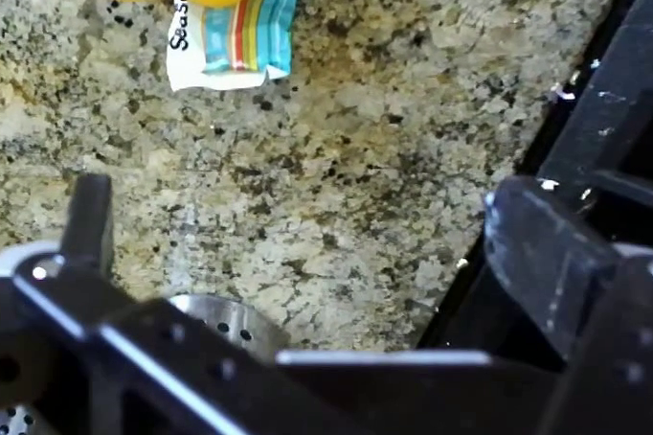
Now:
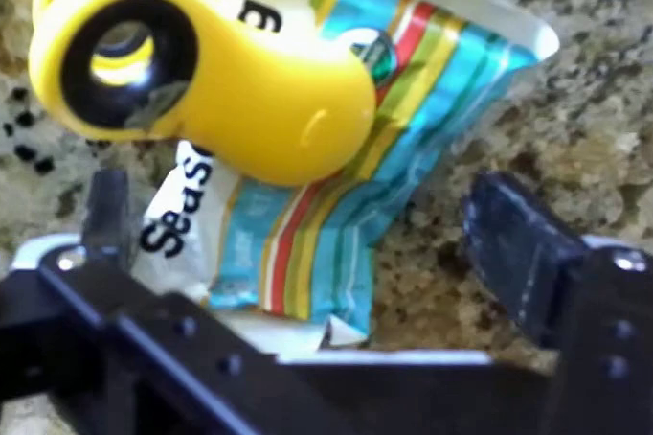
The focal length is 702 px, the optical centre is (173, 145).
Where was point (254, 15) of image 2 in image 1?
out of view
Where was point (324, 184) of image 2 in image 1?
[245, 2]
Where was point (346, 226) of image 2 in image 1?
[270, 22]
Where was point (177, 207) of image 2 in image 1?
[179, 26]
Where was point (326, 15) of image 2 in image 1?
out of view
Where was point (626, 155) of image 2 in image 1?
out of view
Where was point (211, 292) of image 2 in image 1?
[206, 63]
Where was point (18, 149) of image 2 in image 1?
[115, 18]
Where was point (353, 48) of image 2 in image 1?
out of view
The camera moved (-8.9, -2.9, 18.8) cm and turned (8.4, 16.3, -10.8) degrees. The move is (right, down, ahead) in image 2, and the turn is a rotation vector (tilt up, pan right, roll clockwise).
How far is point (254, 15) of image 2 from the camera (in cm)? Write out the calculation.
Same point in image 1: out of view, so can't triangulate
Depth by eye ≈ 13.9 cm
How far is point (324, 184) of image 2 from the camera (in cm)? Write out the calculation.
Same point in image 1: (245, 2)
Lens distortion: small
With the camera's turn undone = (245, 2) rotated by (-8.4, -16.3, 10.8) degrees = (61, 103)
Parallax in x = 61 − 324 = -263 px
Pixels from centre = 61 − 173 = -112 px
Depth = (focal length × move right − pixels from centre × move ahead) / parallax = (702 × (-8.9) − (-112) × 18.8) / (-263) = (-6247.8 − (-2105.6)) / (-263) = -4142.2 / (-263) = 15.7 cm
